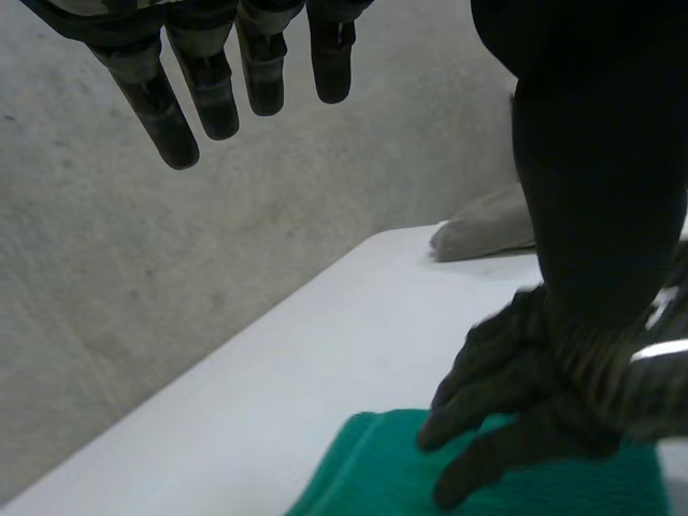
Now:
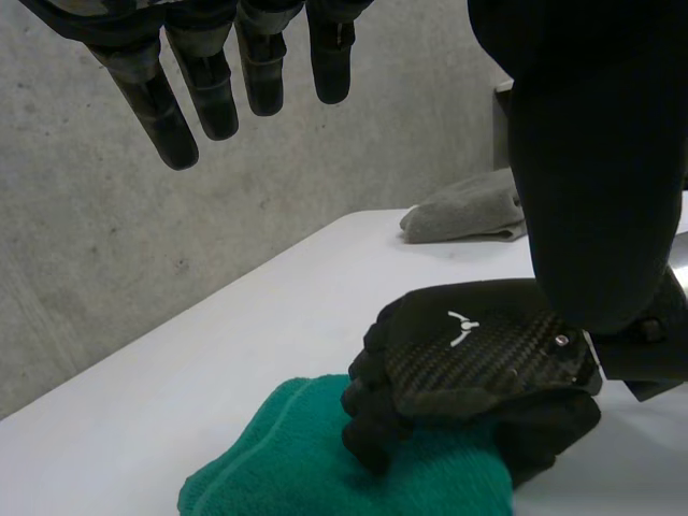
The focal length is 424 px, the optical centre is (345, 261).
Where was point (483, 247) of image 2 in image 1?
[518, 261]
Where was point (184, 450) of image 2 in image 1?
[236, 494]
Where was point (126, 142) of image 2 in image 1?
[157, 186]
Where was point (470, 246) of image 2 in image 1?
[505, 261]
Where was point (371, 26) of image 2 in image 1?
[381, 46]
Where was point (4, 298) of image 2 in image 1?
[53, 347]
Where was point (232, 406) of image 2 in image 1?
[280, 445]
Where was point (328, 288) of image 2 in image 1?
[363, 314]
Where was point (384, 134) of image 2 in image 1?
[404, 152]
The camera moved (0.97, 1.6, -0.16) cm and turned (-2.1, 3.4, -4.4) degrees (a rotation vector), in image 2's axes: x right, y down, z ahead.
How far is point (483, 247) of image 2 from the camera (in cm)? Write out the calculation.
Match in image 1: (518, 261)
Lens distortion: small
Without the rotation = (518, 261) rotated by (2.1, -3.4, 4.4) degrees = (489, 258)
Disparity in y = 258 − 247 = 11 px
Pixels from centre = 258 − 261 = -3 px
Depth = (focal length × move down − pixels from centre × move ahead) / disparity = (424 × 1.6 − (-3) × (-0.16)) / 11 = (678.4 − 0.48) / 11 = 677.92 / 11 = 61.6 cm
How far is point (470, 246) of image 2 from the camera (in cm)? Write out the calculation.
Match in image 1: (505, 261)
Lens distortion: small
Without the rotation = (505, 261) rotated by (2.1, -3.4, 4.4) degrees = (477, 257)
Disparity in y = 257 − 246 = 11 px
Pixels from centre = 257 − 261 = -4 px
Depth = (focal length × move down − pixels from centre × move ahead) / disparity = (424 × 1.6 − (-4) × (-0.16)) / 11 = (678.4 − 0.64) / 11 = 677.76 / 11 = 61.6 cm
